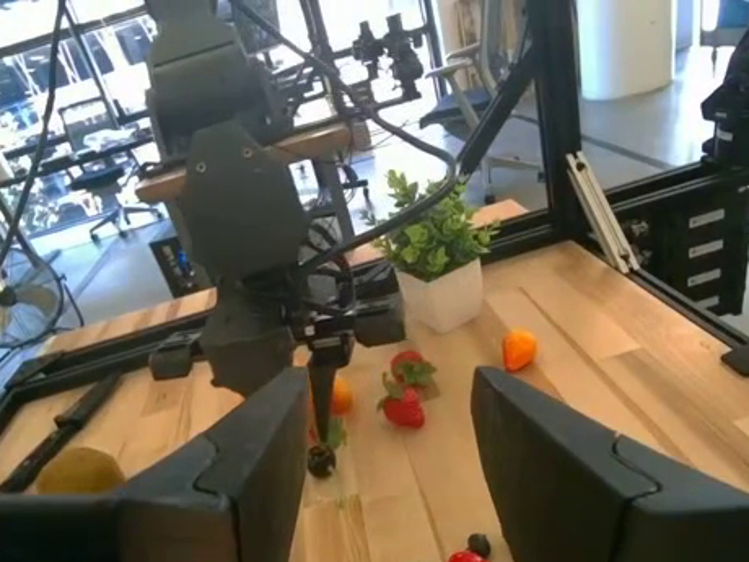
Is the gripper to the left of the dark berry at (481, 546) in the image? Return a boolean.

true

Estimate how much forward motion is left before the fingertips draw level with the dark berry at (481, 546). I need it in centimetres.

I'd say 15.3 centimetres.

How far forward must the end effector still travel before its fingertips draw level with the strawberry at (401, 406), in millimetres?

Approximately 280 millimetres.

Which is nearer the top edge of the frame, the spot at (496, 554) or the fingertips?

The fingertips are nearer the top of the frame than the spot at (496, 554).

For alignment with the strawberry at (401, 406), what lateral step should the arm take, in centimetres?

Maybe 2.9 centimetres right.

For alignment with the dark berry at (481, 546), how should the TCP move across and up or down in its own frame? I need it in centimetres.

You'd move 6.8 centimetres right and 19.6 centimetres down.

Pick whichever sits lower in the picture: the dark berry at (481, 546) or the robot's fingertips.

In the picture, the dark berry at (481, 546) appears lower than the robot's fingertips.

